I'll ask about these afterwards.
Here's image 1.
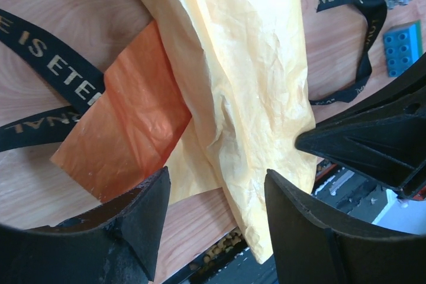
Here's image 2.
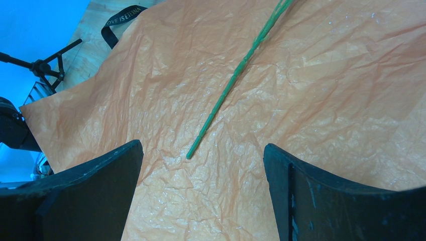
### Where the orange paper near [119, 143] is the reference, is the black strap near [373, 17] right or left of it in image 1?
Right.

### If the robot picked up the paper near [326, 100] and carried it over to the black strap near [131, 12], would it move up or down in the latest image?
Up.

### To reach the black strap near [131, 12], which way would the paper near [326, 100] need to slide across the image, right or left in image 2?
Left.

